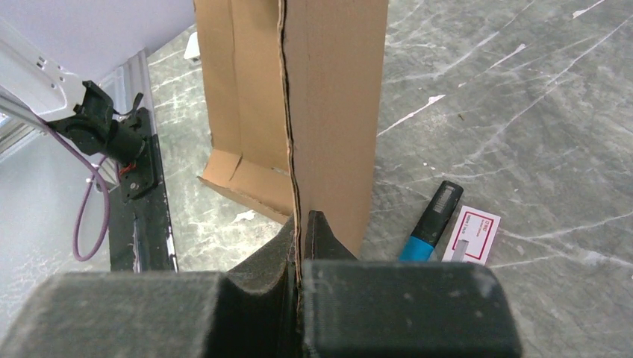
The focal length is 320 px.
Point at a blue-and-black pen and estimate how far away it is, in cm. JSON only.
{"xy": [433, 219], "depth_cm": 33.9}
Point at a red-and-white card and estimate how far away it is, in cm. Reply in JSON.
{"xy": [471, 235], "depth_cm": 32.0}
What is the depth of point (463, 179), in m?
0.359
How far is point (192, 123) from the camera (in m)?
0.574
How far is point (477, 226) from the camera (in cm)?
32.0
